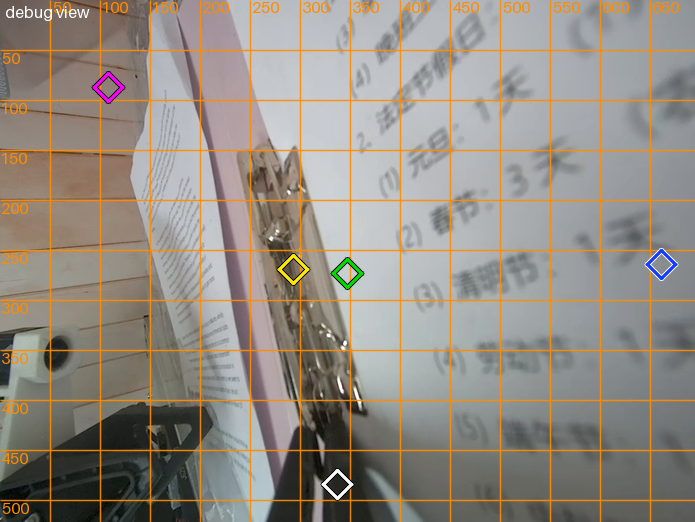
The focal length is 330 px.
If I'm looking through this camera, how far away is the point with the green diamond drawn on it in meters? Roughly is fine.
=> approx. 0.08 meters
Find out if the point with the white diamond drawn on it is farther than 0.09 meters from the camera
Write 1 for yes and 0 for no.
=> 0
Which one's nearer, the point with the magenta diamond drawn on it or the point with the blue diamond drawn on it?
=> the point with the blue diamond drawn on it
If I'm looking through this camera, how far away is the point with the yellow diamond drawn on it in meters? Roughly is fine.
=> approx. 0.10 meters
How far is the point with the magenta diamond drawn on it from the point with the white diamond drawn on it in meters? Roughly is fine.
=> approx. 0.60 meters
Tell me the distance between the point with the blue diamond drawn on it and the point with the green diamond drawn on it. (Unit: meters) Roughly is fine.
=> approx. 0.05 meters
